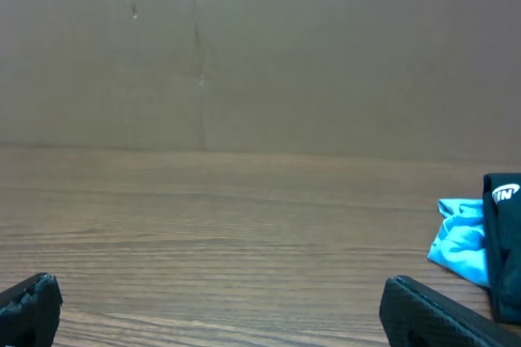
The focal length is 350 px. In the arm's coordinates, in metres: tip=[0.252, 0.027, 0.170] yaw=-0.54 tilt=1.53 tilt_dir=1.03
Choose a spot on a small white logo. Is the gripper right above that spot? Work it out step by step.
Small white logo: at (504, 192)
Where the gripper would land: below the picture
Error right in the picture ~ 0.283 m
Error up in the picture ~ 0.232 m
Picture right, in the arm's axes = (cos(yaw), sin(yaw)) = (cos(-0.54), sin(-0.54)) = (0.858, -0.514)
Picture up, in the arm's axes = (-sin(yaw), cos(yaw)) = (0.514, 0.858)
Move = error right * picture right + error up * picture up = 0.283 * (0.858, -0.514) + 0.232 * (0.514, 0.858) = (0.362, 0.054) m
Target = tip + move = (0.252, 0.027) + (0.362, 0.054) = (0.614, 0.081) m
Length of the move = sqrt(0.362**2 + 0.054**2) = 0.366 m
Lined up (within 0.02 m)? 0.366 >= 0.02, so no
